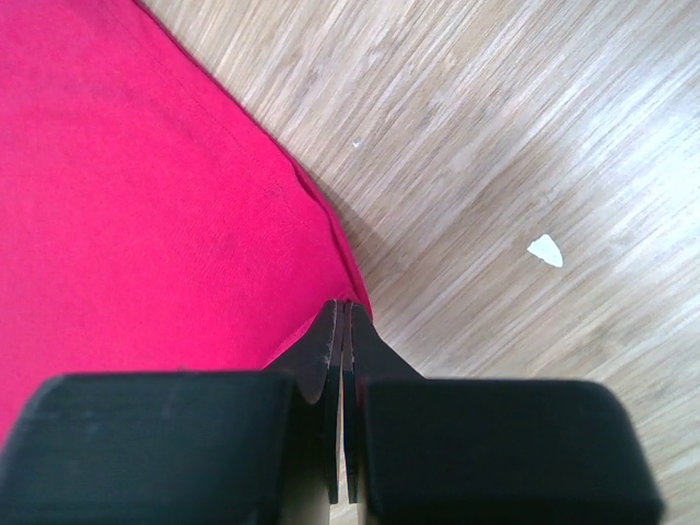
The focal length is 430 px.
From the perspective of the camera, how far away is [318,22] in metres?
0.182

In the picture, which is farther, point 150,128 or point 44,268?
point 44,268

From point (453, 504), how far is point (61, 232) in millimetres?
322

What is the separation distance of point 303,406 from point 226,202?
0.630 ft

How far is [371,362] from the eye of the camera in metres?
0.090

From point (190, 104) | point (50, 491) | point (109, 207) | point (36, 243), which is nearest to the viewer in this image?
point (50, 491)

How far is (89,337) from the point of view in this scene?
29.4cm

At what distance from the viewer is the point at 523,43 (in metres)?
0.154

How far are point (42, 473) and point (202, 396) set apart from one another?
0.012 meters

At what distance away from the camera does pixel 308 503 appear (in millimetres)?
64

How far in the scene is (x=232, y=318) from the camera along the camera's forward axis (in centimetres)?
23.8

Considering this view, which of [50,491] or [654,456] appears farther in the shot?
[654,456]

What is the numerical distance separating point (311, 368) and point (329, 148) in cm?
12.8

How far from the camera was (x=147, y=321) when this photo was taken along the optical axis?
10.51 inches

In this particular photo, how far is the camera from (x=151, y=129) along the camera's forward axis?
230 mm

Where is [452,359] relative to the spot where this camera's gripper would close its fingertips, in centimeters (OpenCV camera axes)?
(4.8, 2.5, 4.1)

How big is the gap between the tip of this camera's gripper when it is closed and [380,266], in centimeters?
5.0

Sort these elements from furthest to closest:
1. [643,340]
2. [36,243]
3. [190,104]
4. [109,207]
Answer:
[36,243]
[109,207]
[190,104]
[643,340]

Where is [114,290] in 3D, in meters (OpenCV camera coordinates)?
(-0.152, 0.018, 0.272)

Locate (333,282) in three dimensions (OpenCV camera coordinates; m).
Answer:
(-0.009, 0.010, 0.204)

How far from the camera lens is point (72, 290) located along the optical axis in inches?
11.40

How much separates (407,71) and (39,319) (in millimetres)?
311

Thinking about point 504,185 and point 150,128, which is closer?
point 504,185

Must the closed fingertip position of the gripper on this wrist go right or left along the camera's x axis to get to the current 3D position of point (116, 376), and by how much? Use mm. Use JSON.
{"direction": "left", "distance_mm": 17}

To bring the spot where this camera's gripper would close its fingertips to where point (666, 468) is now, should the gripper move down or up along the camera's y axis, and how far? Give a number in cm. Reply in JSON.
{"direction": "down", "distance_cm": 6.3}

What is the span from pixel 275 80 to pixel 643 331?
18.5 centimetres

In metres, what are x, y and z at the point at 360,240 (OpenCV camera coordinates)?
(0.004, -0.010, 0.196)
